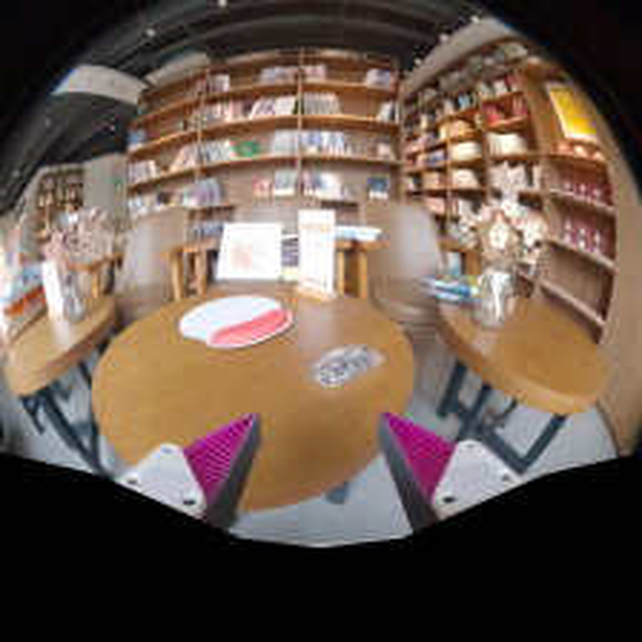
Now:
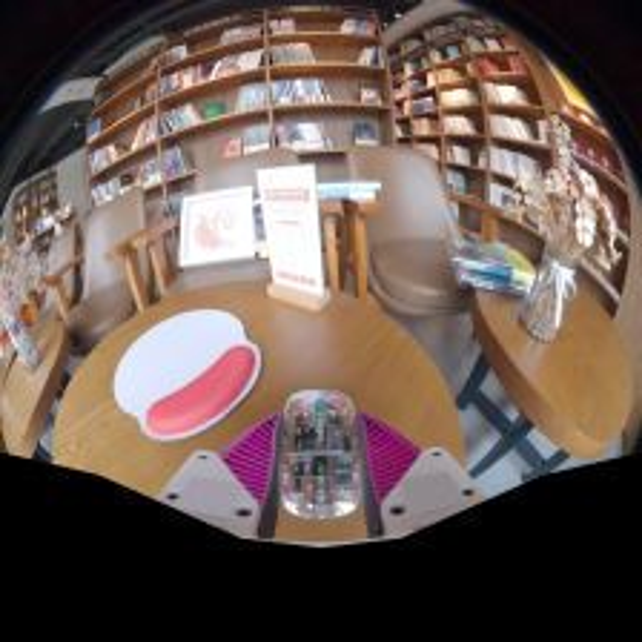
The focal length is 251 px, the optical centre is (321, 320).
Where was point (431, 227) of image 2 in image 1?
[423, 269]
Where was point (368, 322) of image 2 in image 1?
[360, 308]
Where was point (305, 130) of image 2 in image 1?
[326, 179]
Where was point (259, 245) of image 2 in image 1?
[284, 270]
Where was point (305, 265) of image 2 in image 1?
[322, 273]
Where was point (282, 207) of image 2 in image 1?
[312, 235]
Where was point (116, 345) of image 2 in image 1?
[177, 308]
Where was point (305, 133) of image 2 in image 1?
[326, 182]
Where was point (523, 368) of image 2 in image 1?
[466, 338]
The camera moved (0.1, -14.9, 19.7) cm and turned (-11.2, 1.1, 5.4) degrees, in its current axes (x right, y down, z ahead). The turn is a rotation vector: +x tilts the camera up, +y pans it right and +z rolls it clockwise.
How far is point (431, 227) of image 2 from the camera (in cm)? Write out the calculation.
In image 1: (423, 269)
Lens distortion: too large to triangulate
Depth by eye ≈ 97.0 cm
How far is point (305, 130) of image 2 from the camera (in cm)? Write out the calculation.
In image 1: (326, 179)
Lens distortion: too large to triangulate
Depth by eye ≈ 140.4 cm
